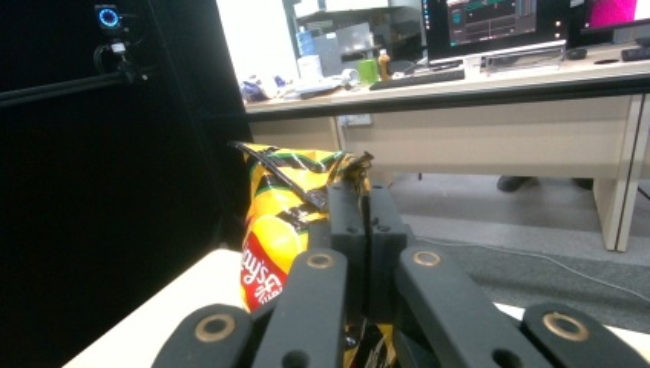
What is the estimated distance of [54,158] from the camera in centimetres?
110.7

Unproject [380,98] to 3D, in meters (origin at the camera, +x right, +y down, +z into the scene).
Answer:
(0.174, -0.266, 1.033)

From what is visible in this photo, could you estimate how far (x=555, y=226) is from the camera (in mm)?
1556

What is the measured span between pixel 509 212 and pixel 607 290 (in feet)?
1.919

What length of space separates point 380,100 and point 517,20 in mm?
899

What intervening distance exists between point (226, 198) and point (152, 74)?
1.990 ft

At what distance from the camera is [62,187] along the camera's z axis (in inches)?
44.29

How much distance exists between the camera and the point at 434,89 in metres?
1.289

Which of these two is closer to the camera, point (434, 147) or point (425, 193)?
point (434, 147)

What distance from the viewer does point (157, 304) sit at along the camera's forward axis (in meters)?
0.589

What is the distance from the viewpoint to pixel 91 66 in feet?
3.903

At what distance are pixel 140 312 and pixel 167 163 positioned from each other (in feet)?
3.210

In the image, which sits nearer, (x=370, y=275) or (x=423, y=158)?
(x=370, y=275)

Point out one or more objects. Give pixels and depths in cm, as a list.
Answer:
- chips bag (279, 223): 13.9 cm

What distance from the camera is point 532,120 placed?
4.152ft

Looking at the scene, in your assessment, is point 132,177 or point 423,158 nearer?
point 132,177

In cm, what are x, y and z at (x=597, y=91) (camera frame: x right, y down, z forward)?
(63.5, -21.8, 77.2)

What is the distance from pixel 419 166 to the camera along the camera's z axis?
62.88 inches
